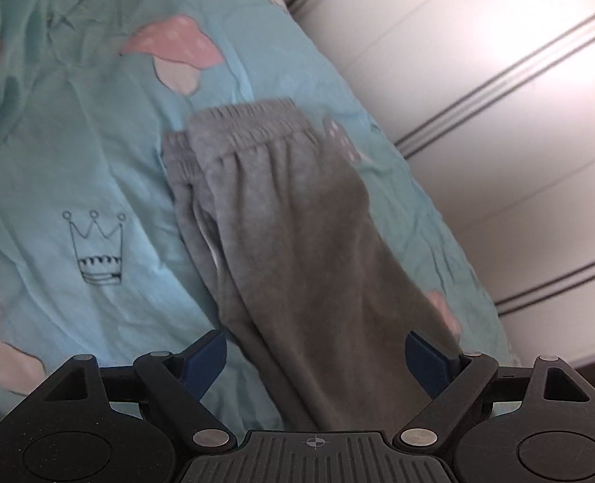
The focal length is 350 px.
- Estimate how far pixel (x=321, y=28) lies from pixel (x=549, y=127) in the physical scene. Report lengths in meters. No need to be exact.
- approx. 1.02 meters
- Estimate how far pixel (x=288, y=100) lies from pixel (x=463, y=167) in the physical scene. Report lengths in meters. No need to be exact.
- approx. 1.18 meters
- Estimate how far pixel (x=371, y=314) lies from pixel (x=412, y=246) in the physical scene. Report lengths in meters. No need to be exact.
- approx. 0.21 meters
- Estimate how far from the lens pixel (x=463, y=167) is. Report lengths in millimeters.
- approx. 1320 millimeters
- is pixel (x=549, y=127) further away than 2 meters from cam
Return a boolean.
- false
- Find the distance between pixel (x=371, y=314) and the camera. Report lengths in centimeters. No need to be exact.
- approx. 34 centimeters
